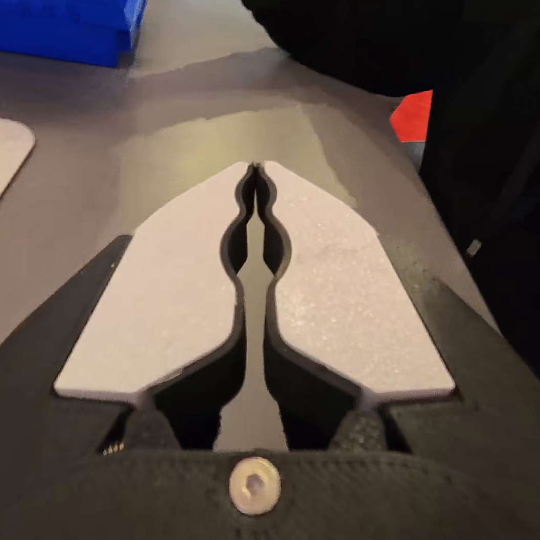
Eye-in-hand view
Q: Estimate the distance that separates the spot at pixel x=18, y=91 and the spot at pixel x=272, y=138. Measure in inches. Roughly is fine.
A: It's about 10 in.
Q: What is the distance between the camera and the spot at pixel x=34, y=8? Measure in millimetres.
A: About 368 mm.
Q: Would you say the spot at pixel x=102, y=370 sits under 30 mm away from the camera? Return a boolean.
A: False
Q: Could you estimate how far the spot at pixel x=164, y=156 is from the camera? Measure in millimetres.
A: About 375 mm from the camera.
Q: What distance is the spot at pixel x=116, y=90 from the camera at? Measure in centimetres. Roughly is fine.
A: About 42 cm from the camera.
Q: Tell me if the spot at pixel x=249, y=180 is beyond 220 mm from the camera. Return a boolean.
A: False
